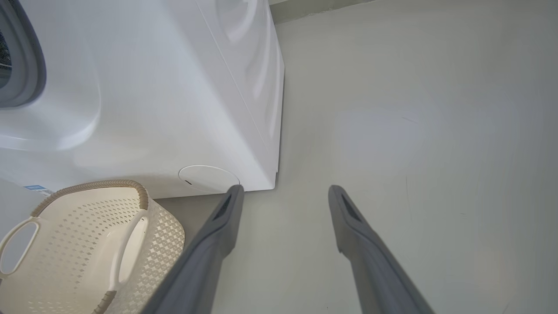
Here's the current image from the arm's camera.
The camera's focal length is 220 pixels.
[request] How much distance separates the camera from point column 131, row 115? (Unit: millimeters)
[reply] 252 mm.
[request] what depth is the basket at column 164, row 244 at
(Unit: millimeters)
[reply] 347 mm.
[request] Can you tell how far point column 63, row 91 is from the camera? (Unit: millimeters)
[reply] 248 mm.
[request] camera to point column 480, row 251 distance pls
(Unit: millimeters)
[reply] 285 mm.
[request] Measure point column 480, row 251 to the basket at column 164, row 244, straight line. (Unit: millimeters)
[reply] 475 mm.
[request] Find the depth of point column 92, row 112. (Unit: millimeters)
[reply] 263 mm.
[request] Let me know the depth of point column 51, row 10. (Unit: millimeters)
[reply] 170 mm.
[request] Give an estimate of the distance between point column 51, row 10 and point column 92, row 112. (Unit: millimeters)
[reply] 124 mm.
